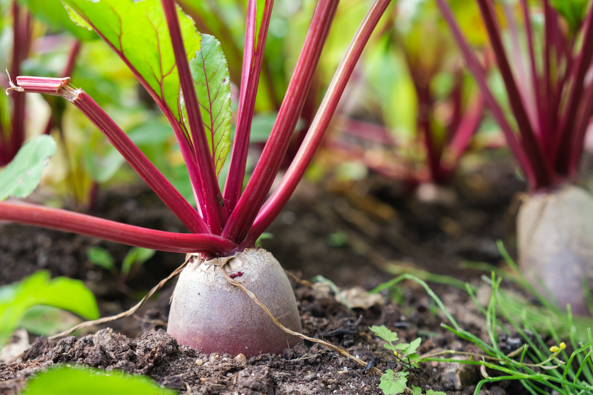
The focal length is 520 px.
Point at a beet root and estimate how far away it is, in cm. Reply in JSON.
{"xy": [233, 308], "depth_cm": 28.0}
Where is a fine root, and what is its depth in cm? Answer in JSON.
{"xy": [287, 330], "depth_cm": 28.3}
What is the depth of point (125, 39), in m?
0.26
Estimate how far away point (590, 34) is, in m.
0.41
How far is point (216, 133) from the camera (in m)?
0.29
